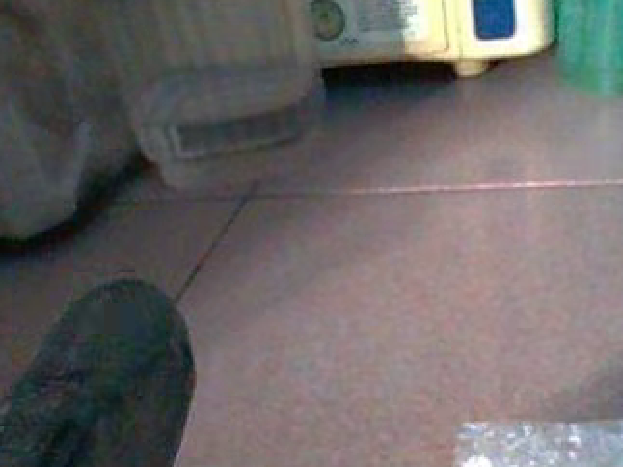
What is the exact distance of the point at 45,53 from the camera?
1.022 ft

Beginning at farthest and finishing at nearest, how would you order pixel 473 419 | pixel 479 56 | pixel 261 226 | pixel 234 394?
pixel 479 56 > pixel 261 226 > pixel 234 394 > pixel 473 419

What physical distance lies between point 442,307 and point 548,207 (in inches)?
2.74

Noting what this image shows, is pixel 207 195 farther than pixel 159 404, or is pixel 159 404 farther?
pixel 207 195

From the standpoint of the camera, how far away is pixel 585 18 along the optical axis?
0.346m

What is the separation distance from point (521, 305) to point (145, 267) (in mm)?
147

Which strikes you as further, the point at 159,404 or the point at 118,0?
the point at 118,0

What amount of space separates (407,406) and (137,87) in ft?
0.660

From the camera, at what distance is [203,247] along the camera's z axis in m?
0.311

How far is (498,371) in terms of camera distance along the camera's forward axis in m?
0.215

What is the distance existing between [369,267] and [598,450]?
12.6 centimetres

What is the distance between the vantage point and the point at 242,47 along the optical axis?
1.148ft

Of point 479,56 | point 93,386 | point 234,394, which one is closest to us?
point 93,386

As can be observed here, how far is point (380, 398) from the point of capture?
21.7 cm

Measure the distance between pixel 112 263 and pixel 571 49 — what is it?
0.226 metres

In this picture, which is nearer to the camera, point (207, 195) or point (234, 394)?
point (234, 394)

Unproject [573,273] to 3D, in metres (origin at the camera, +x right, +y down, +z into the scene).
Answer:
(0.086, 0.013, 0.247)

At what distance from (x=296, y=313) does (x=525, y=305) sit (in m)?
0.076

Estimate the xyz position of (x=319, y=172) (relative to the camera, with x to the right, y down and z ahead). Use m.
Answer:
(0.004, -0.026, 0.347)

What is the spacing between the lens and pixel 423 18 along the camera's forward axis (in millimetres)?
367

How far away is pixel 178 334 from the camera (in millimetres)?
99

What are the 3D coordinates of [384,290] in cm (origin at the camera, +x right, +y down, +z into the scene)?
(2.5, 2.0, 26.1)

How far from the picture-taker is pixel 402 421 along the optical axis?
0.679 ft
